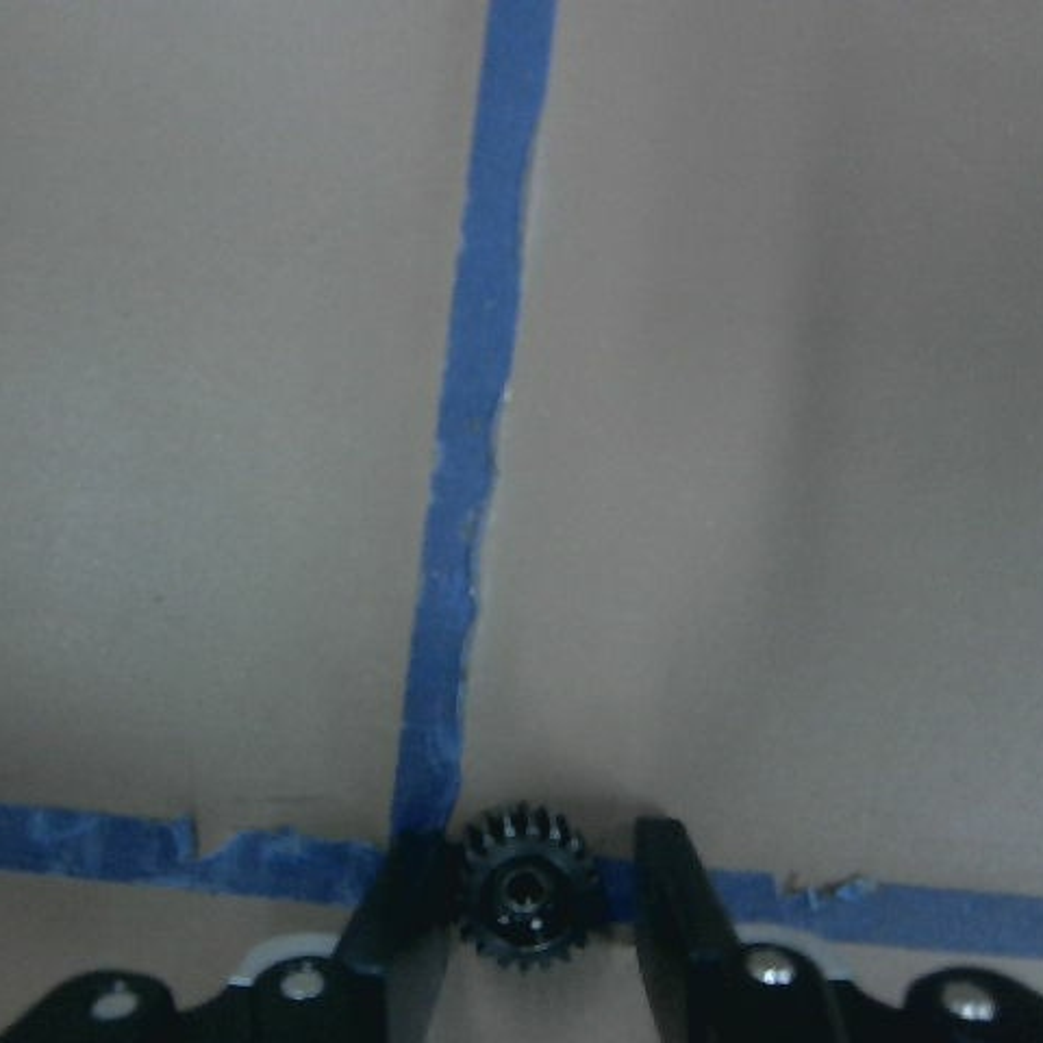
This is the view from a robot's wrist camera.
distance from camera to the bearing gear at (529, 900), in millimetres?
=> Somewhere near 147 millimetres.
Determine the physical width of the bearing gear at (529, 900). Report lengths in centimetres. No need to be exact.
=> It measures about 2 centimetres.
